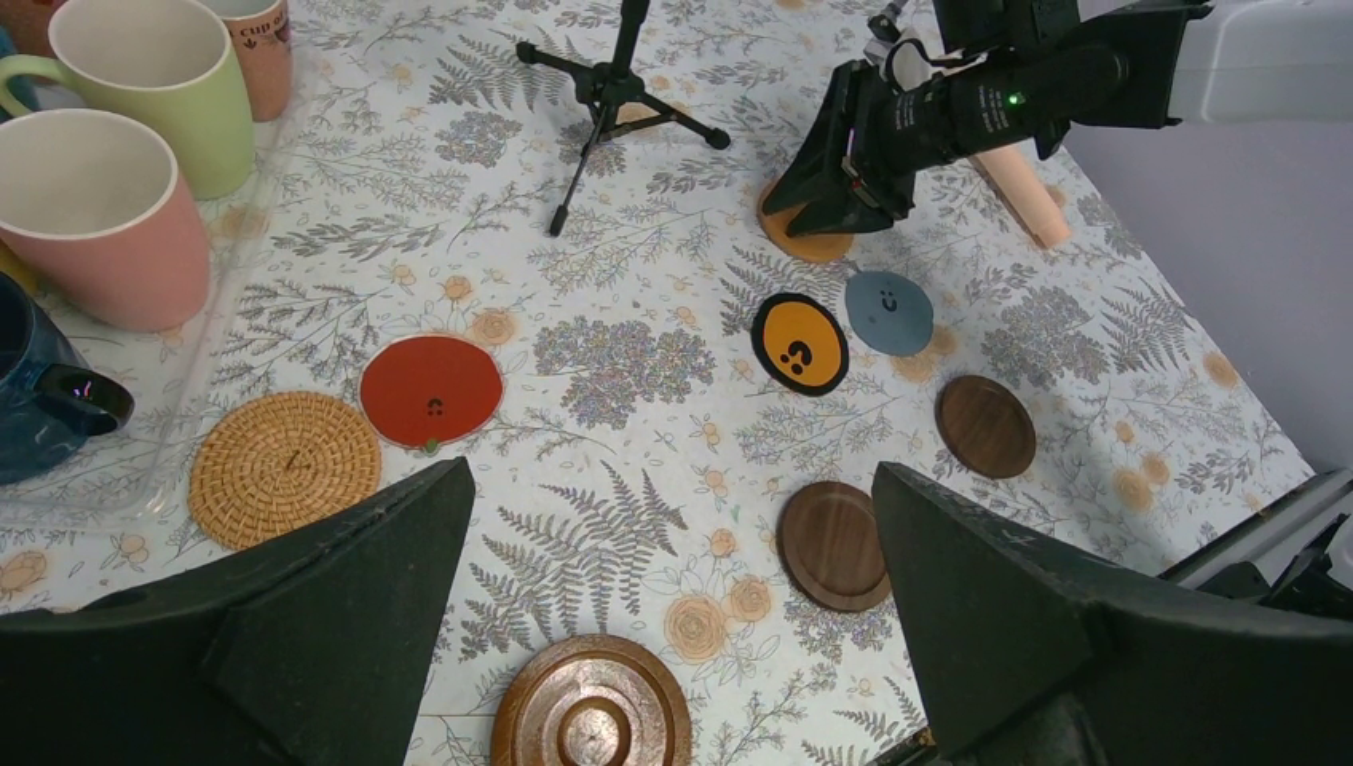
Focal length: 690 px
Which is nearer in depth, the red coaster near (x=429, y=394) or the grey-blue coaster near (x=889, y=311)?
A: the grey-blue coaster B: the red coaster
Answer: B
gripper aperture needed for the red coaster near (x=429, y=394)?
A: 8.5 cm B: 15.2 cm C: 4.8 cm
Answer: A
